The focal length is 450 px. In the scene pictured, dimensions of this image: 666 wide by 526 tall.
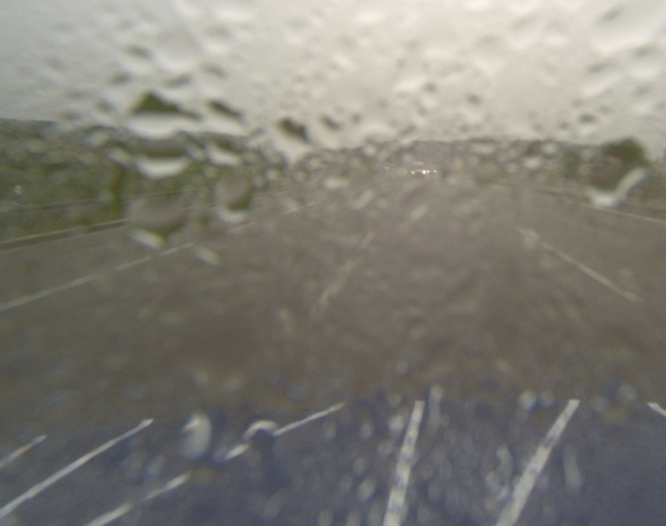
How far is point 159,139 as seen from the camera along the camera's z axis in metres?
36.1

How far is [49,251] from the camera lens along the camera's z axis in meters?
12.3

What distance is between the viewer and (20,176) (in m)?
20.2

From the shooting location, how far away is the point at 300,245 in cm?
1081

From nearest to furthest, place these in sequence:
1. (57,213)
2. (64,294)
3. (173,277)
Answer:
(64,294), (173,277), (57,213)

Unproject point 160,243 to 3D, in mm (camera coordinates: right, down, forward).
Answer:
(-4121, -612, 12486)

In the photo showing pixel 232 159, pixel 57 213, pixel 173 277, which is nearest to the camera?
pixel 173 277

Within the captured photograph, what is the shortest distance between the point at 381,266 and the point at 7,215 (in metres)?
11.6

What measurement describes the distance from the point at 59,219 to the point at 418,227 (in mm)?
12018

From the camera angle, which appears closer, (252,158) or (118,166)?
(118,166)

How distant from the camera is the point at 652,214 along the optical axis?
478 inches

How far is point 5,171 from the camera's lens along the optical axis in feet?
65.7

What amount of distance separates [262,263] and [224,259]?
1019 millimetres

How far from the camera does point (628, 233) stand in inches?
377

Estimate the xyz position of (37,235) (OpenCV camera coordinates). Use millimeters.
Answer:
(-8104, -975, 14879)

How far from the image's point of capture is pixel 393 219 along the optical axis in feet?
48.4

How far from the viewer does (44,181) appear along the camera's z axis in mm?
20826

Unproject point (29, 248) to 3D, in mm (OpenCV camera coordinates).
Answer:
(-7311, -532, 13155)

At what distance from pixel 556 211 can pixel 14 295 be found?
1404 centimetres

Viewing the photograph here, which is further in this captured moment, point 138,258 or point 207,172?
point 207,172

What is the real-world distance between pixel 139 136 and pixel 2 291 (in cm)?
2786

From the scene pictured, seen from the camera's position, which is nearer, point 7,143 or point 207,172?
point 7,143

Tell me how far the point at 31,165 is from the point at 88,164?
12.3 ft
